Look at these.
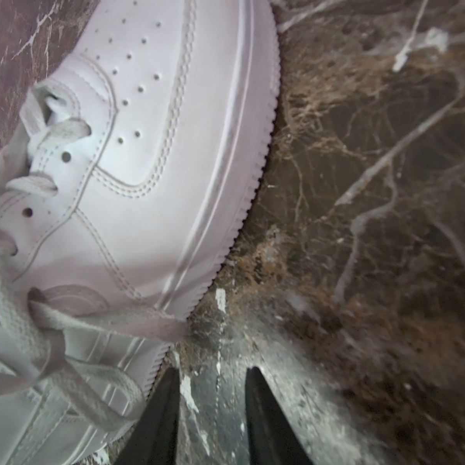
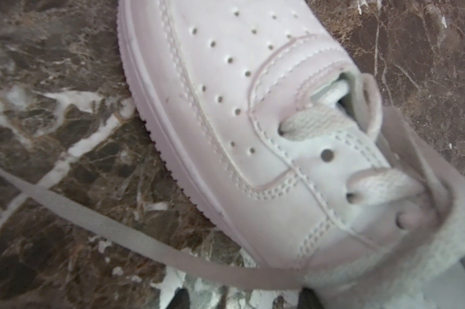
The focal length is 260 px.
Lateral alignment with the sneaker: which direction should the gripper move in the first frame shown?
left

